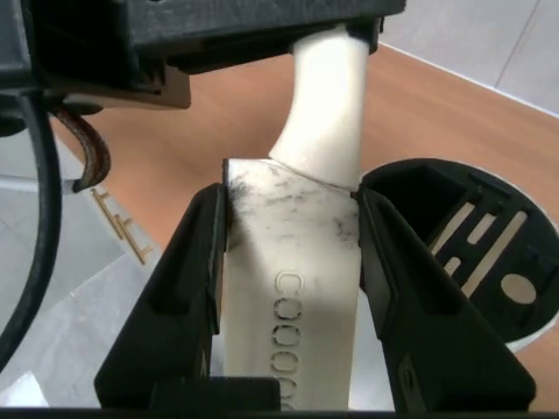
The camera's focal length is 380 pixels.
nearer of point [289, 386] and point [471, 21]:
point [289, 386]
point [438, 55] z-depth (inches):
29.8
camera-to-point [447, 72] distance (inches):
29.8
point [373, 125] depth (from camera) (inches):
26.4
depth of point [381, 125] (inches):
26.4
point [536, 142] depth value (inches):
26.0
